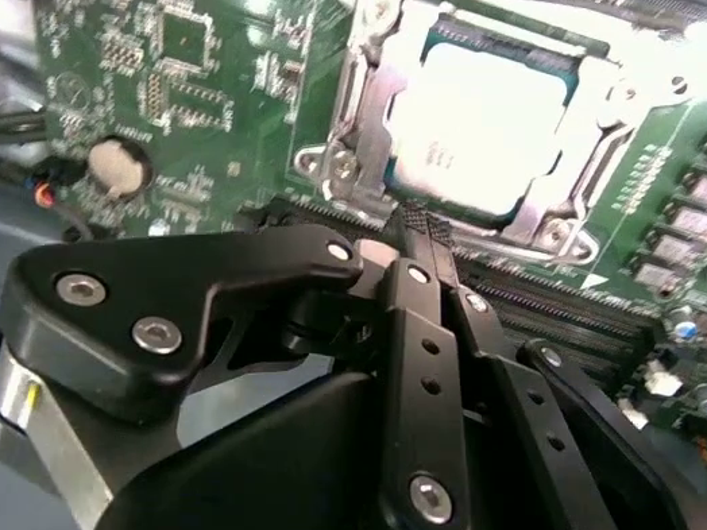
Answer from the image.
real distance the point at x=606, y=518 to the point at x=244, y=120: 150 mm.
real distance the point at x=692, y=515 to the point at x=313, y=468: 62 mm.
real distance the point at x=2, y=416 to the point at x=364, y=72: 120 mm.
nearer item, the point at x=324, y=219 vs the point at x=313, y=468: The point at x=313, y=468.
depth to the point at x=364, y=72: 152 mm.
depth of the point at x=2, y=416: 77 mm.
